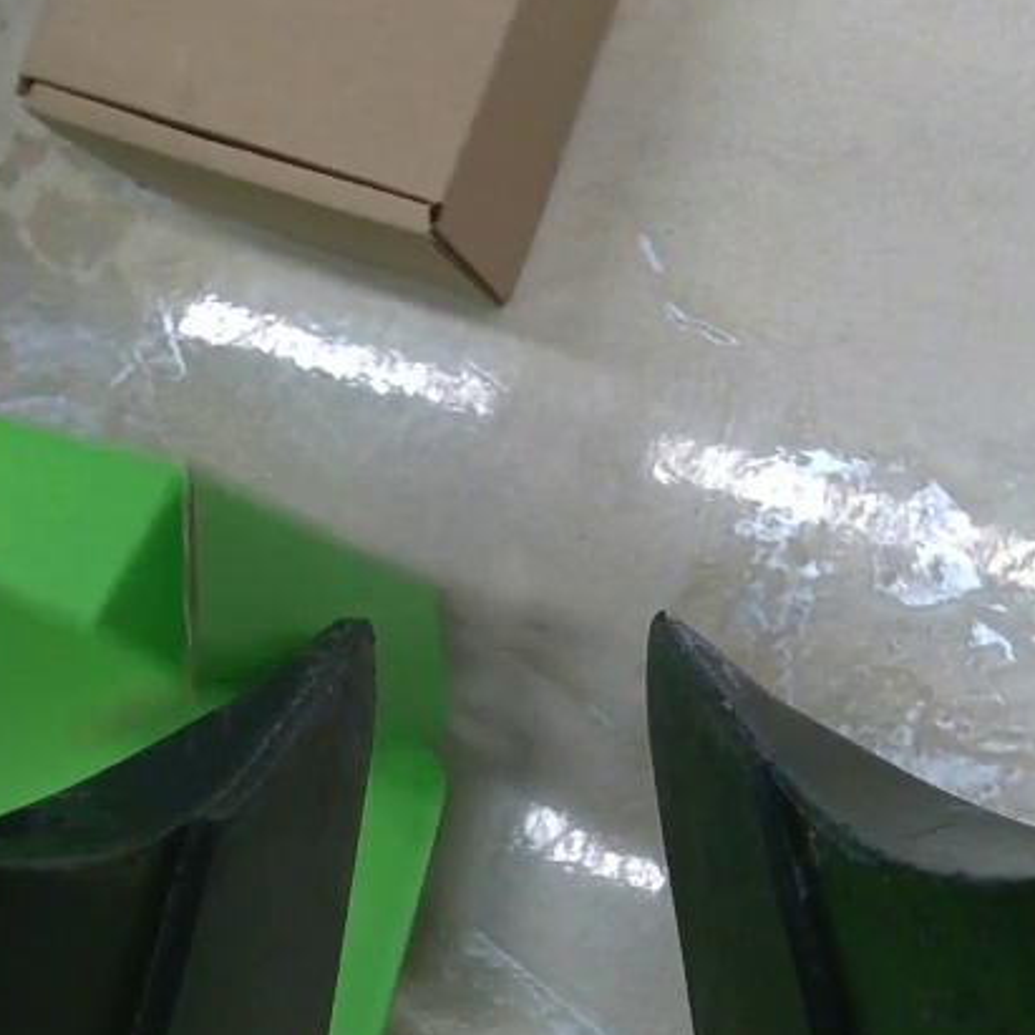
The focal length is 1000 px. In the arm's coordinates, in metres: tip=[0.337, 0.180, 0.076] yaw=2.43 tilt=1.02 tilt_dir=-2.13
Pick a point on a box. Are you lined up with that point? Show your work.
Box: at (351, 76)
Where the gripper would land, going straight down: (577, 639)
Offset right in the picture ~ -0.029 m
Offset up in the picture ~ 0.096 m
Picture right, in the arm's axes = (cos(yaw), sin(yaw)) = (cos(2.43), sin(2.43)) = (-0.757, 0.653)
Picture up, in the arm's axes = (-sin(yaw), cos(yaw)) = (-0.653, -0.757)
Move = offset right * picture right + offset up * picture up = -0.029 * (-0.757, 0.653) + 0.096 * (-0.653, -0.757) = (-0.041, -0.092) m
Target = tip + move = (0.337, 0.180) + (-0.041, -0.092) = (0.296, 0.088) m
Length of the move = sqrt((-0.041)**2 + (-0.092)**2) = 0.101 m
Lined up (within 0.02 m)? 0.101 >= 0.02, so no
